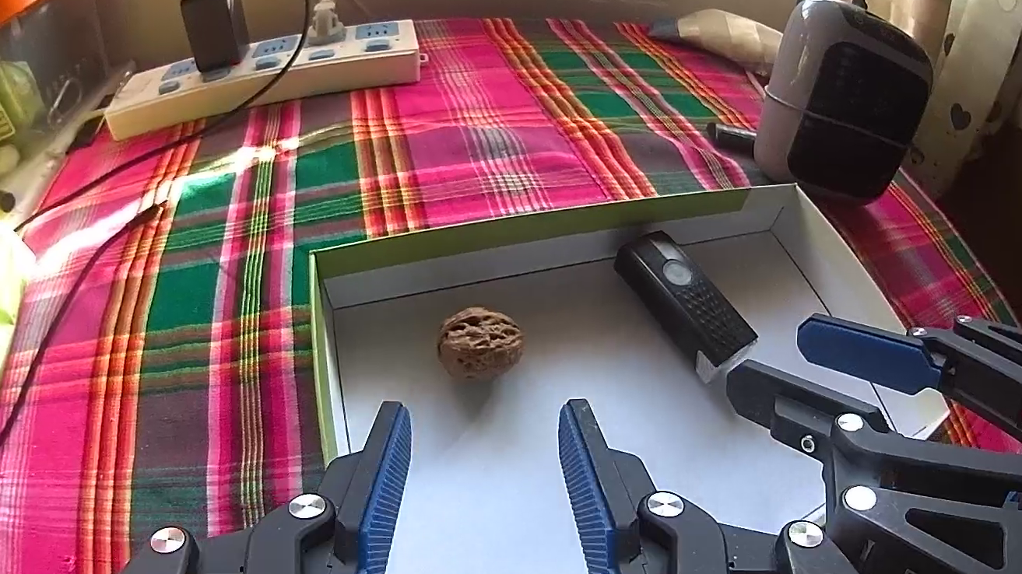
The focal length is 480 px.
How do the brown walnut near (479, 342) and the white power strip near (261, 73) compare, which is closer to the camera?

brown walnut

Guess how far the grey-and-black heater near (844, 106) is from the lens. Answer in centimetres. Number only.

20.6

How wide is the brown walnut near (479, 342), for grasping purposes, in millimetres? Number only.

30

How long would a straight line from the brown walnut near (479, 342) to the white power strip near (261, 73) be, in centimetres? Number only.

26.3

